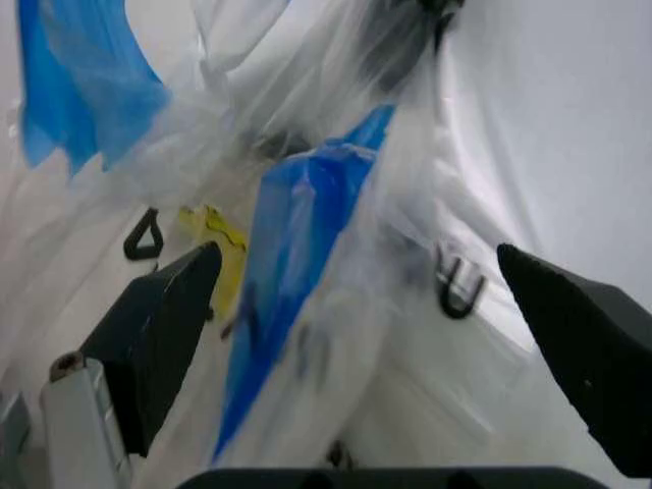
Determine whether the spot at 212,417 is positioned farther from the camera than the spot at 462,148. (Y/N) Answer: Y
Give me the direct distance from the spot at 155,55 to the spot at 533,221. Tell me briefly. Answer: Estimated: 15.0 inches.
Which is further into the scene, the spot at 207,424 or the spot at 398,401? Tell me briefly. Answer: It's the spot at 207,424.
